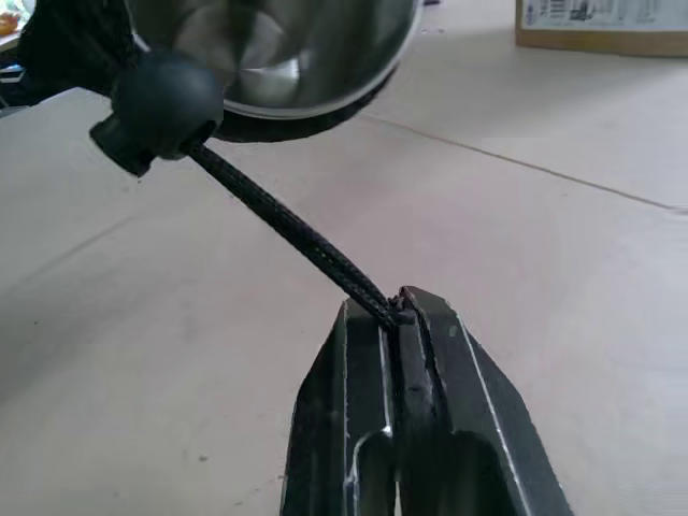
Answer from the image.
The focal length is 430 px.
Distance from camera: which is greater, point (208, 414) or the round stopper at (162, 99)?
point (208, 414)
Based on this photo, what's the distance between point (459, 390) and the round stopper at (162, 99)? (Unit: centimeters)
7.0 cm
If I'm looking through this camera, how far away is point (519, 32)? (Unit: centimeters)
31.0 cm
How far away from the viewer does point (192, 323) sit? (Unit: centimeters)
18.1 cm
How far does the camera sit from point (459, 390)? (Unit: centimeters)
6.1 cm
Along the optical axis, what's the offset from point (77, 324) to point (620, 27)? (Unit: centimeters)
6.6 cm
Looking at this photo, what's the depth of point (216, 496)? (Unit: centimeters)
12.2 cm
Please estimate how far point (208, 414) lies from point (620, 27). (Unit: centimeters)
32.1 cm
